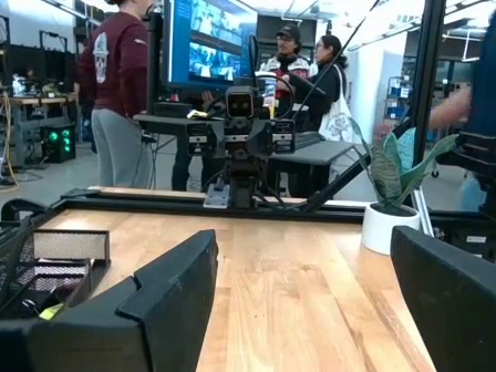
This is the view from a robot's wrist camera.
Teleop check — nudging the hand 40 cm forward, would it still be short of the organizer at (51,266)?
Nope
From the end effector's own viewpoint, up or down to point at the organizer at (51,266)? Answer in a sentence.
The gripper should go down.
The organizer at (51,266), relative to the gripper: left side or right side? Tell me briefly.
Left, as far as I can tell.
